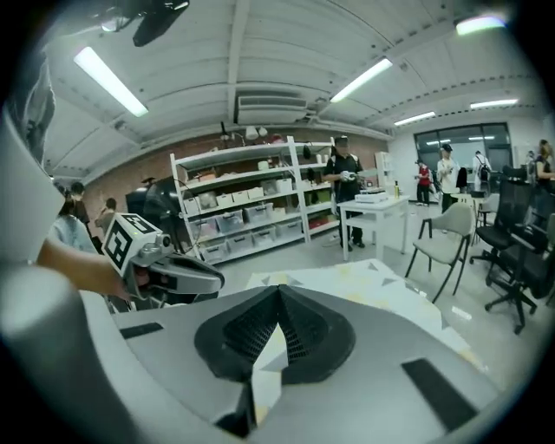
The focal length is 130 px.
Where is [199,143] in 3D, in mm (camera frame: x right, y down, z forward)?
(-1647, -1640, 2306)

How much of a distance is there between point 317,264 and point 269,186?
1.491 m

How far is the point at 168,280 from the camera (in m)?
0.148

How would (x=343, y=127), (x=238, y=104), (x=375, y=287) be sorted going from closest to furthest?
(x=375, y=287) < (x=238, y=104) < (x=343, y=127)

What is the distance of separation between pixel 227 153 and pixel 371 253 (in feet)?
9.203

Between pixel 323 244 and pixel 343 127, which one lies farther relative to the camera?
pixel 343 127

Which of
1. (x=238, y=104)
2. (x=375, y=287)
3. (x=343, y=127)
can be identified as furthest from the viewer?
(x=343, y=127)

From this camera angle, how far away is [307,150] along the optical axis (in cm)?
230.4

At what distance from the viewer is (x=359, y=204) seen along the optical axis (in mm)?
1354

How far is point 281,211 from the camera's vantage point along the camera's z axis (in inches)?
94.01

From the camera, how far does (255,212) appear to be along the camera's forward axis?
2118 millimetres

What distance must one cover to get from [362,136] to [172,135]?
5538 millimetres

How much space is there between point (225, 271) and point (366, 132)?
5.468 meters

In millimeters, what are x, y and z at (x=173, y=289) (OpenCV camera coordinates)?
(-150, 99, 149)

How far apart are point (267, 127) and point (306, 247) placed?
2.752 metres

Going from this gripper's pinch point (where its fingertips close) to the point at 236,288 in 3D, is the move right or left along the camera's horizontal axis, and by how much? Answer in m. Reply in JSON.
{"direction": "left", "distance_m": 0.537}

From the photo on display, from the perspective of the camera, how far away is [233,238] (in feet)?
6.920

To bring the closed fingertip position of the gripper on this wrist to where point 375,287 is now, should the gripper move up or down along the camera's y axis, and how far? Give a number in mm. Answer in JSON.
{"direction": "down", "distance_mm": 207}

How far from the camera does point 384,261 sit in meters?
1.461

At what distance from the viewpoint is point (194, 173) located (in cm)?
232.1

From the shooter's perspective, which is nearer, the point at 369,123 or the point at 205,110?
the point at 205,110

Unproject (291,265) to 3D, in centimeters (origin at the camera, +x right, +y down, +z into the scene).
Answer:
(22.5, 67.8, 191.3)

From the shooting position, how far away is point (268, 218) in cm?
227.5

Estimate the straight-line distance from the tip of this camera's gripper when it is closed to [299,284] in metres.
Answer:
0.509

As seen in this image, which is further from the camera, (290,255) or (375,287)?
(290,255)

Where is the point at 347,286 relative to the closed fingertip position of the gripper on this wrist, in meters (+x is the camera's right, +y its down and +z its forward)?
(0.293, 0.214, 0.357)

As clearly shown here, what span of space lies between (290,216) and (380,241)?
1547 millimetres
